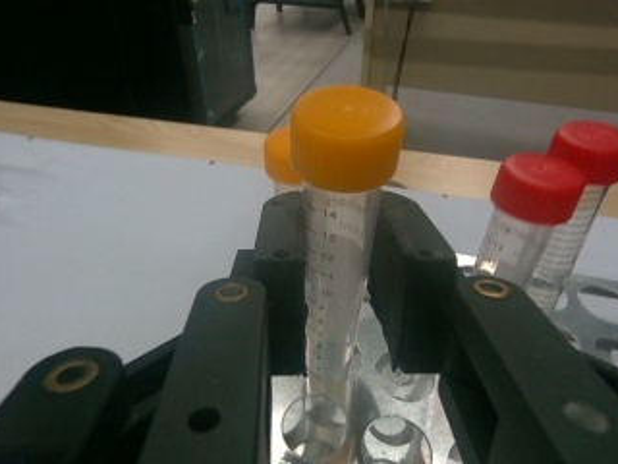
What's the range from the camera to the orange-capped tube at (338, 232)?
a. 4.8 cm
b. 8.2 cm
b

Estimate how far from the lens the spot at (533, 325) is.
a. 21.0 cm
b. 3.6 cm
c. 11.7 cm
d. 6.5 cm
d

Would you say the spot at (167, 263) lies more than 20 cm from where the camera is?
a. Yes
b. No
a

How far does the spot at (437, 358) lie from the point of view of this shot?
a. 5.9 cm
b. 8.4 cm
b

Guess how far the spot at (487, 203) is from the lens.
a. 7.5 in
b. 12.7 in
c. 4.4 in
b

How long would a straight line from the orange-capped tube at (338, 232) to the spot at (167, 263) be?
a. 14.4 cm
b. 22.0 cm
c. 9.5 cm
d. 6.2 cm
b

